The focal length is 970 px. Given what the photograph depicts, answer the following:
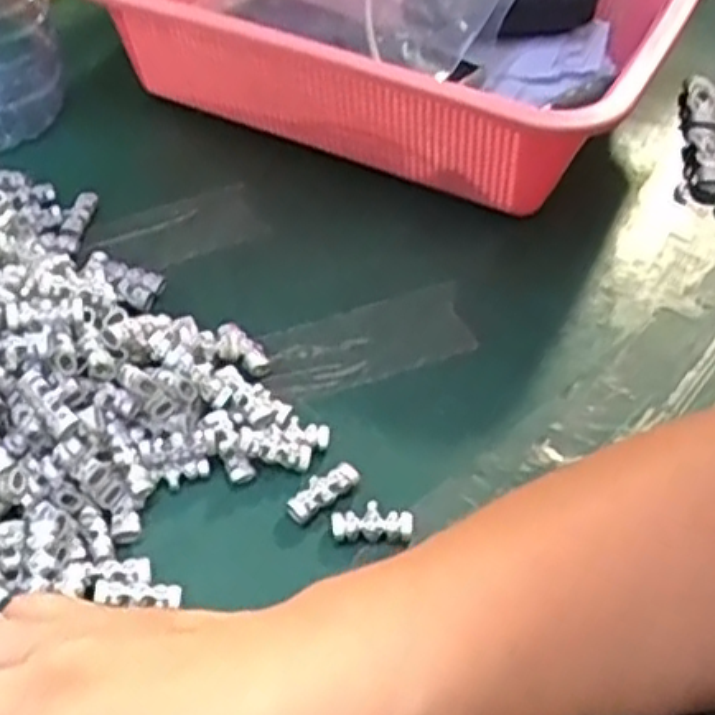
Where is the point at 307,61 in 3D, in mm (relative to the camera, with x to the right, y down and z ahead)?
(-24, -139, 454)

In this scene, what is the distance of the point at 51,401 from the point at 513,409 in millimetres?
189

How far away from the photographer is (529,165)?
44.4 cm

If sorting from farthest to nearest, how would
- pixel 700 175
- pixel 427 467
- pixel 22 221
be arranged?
pixel 700 175, pixel 22 221, pixel 427 467

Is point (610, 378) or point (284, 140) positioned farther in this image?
point (284, 140)

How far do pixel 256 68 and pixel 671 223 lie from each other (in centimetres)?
22.3

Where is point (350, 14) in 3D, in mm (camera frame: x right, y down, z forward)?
(-4, -197, 555)

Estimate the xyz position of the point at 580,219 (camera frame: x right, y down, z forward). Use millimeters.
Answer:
(111, -69, 492)

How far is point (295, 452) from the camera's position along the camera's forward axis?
1.255 ft

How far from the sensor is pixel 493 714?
0.268 m

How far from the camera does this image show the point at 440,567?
284mm

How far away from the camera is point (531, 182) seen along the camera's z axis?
45.5 centimetres

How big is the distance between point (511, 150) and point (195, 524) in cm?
21.6

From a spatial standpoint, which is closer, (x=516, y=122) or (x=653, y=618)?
(x=653, y=618)

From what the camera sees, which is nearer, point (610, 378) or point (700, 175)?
point (610, 378)

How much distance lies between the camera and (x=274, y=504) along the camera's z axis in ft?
1.231

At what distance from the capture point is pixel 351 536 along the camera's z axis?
36.3 centimetres

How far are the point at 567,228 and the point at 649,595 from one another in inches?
9.53

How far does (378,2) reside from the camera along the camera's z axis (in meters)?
0.542

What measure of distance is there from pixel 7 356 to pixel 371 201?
0.717ft

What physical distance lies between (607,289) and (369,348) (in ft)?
0.400

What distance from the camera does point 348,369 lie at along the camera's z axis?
0.423 meters

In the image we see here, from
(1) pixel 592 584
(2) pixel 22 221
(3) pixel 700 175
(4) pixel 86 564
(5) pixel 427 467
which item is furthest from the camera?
(3) pixel 700 175
